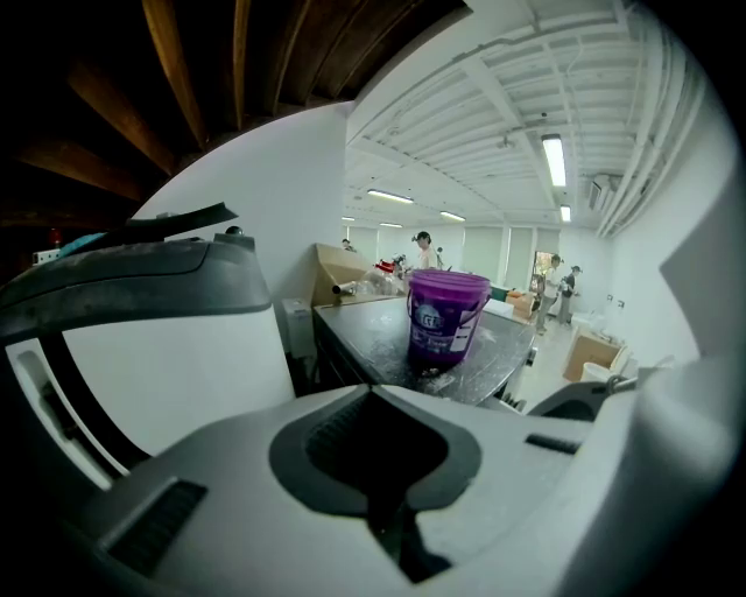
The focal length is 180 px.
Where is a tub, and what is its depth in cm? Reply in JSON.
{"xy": [445, 317], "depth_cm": 29.0}
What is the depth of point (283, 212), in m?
1.19
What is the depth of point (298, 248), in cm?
134.6
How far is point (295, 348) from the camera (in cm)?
104.3
